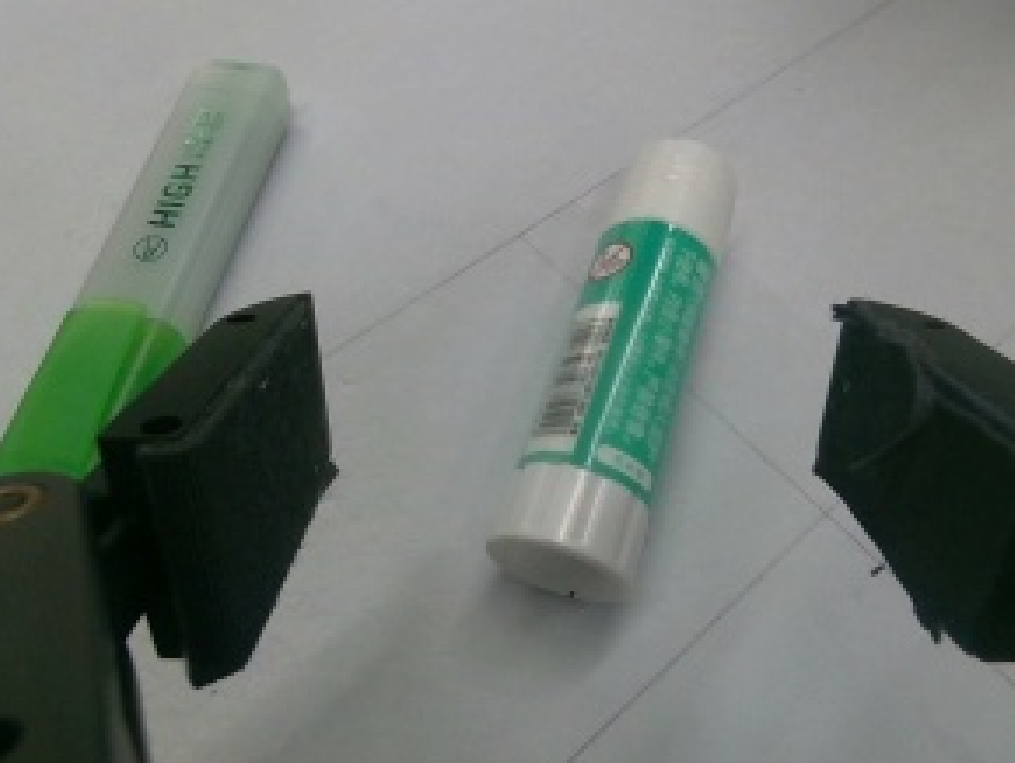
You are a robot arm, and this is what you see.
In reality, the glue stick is 2.1 centimeters wide.
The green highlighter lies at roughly 14.8 centimeters from the camera.
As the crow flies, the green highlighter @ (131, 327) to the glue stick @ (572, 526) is 9.5 centimeters.
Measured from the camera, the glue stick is 11.9 centimeters away.
